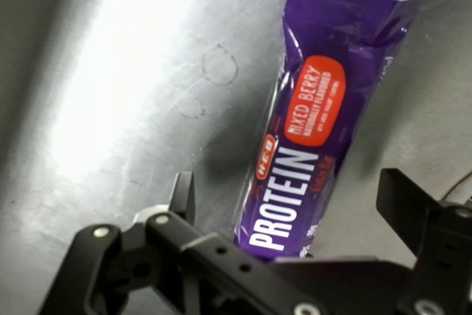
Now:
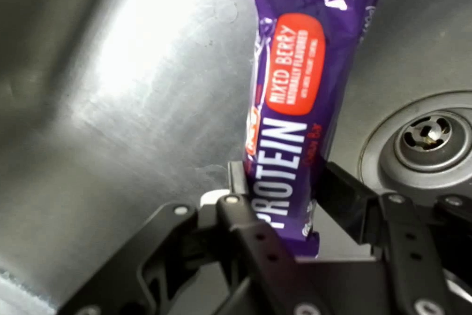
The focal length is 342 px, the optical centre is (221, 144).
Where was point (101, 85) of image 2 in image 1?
[58, 182]
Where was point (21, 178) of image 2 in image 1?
out of view
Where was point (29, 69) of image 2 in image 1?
out of view
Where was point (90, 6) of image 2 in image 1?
[24, 83]
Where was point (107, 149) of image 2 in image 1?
hidden
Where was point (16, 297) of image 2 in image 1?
out of view
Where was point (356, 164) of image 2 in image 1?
hidden
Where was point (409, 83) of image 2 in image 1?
out of view
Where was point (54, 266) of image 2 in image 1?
out of view
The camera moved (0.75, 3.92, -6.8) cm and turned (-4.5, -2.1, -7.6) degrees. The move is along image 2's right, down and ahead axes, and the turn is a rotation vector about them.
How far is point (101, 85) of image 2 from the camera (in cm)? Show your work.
In image 1: (58, 182)
Lens distortion: small
With the camera's turn undone = (58, 182) rotated by (4.5, 2.1, 7.6) degrees = (72, 134)
Parallax in y = 134 - 85 = 49 px
Pixels from centre = 134 - 144 = -10 px
Depth = (focal length × move down - pixels from centre × move ahead) / parallax = (342 × 3.92 - (-10) × (-6.8)) / 49 = (1340.64 - 68) / 49 = 1272.64 / 49 = 26.0 cm
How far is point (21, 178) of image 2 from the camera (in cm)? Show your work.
In image 1: out of view, so can't triangulate
Depth by eye ≈ 22.6 cm
